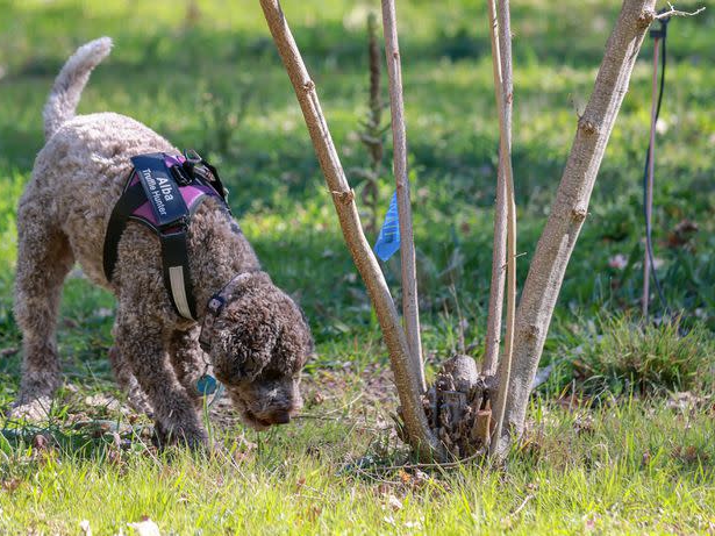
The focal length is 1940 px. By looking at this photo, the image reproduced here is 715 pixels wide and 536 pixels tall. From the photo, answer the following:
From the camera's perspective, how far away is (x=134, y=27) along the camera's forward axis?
83.8 feet

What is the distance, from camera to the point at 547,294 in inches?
266

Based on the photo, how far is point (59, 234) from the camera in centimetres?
913

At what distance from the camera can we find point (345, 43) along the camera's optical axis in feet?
77.4

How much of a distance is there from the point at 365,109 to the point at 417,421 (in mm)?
10950

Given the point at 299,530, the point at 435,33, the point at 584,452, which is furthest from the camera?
the point at 435,33

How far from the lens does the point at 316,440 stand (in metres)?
7.67

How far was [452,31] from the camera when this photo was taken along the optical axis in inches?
980

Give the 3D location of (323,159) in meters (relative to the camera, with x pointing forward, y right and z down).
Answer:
(6.48, -0.11, -0.36)

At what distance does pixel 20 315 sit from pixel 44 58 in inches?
551

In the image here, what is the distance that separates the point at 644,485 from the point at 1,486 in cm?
217

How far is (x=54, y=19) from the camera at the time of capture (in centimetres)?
2613

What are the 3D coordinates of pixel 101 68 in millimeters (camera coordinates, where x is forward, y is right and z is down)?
(22381, -2947, -2304)

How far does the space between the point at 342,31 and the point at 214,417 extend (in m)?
16.1

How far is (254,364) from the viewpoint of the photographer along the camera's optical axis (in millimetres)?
7239

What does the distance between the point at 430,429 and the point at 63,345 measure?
3675 mm

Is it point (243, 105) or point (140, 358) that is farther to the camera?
point (243, 105)

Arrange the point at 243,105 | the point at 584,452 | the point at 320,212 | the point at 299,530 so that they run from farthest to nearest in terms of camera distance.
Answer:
the point at 243,105 → the point at 320,212 → the point at 584,452 → the point at 299,530

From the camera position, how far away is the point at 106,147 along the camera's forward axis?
28.2 ft

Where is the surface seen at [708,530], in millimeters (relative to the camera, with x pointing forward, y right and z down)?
(5951, 1076, 806)

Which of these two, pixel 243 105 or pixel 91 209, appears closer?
pixel 91 209

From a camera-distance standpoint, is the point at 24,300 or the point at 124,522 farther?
the point at 24,300

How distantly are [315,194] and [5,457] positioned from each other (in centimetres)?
735
